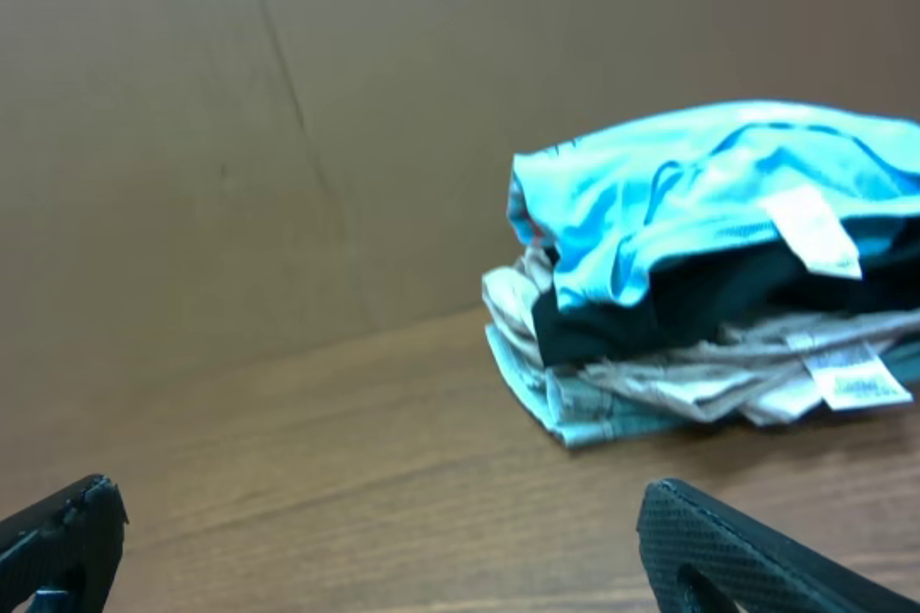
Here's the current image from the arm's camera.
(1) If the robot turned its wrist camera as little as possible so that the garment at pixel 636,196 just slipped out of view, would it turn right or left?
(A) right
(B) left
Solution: (B) left
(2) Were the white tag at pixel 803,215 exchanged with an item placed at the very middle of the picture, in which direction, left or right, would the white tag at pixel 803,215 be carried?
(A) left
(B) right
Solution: (A) left
